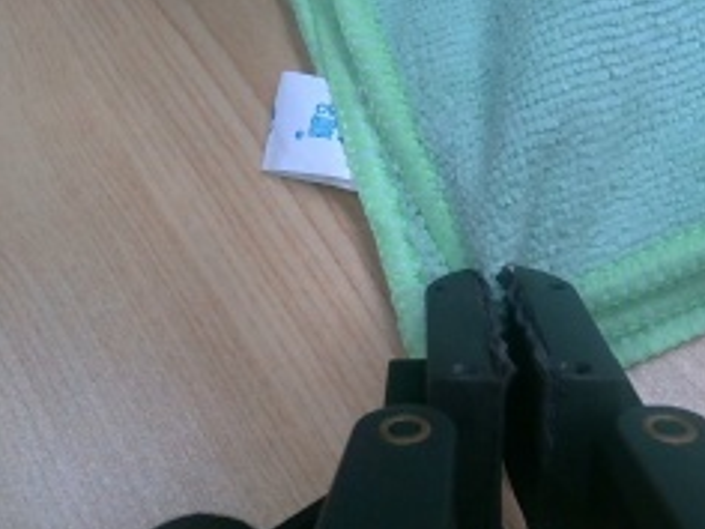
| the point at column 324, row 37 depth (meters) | 0.129 |
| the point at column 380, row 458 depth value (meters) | 0.064 |
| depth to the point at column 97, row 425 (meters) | 0.120 |
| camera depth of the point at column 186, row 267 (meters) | 0.129 |
